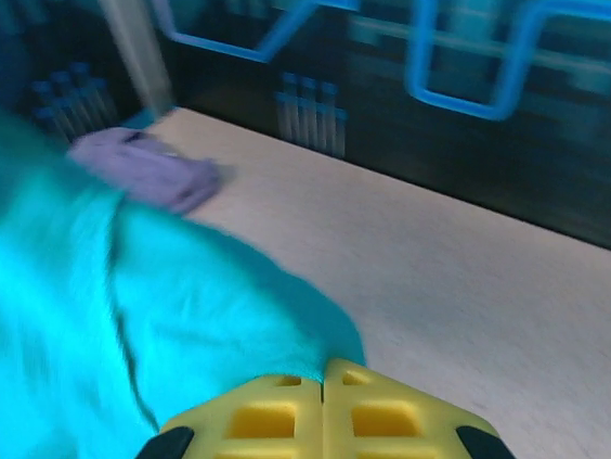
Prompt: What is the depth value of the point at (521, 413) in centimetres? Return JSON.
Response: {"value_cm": 42.4}

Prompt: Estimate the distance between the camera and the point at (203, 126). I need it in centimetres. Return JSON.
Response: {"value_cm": 81.8}

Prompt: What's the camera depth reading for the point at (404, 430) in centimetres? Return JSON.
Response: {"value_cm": 7.2}

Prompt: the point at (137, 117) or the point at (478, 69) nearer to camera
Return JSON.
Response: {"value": "point at (478, 69)"}

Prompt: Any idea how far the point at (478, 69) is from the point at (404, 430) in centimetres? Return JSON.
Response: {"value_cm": 52.0}

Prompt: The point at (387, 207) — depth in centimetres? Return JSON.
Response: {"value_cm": 63.4}

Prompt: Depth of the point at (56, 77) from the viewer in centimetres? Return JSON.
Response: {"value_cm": 72.2}

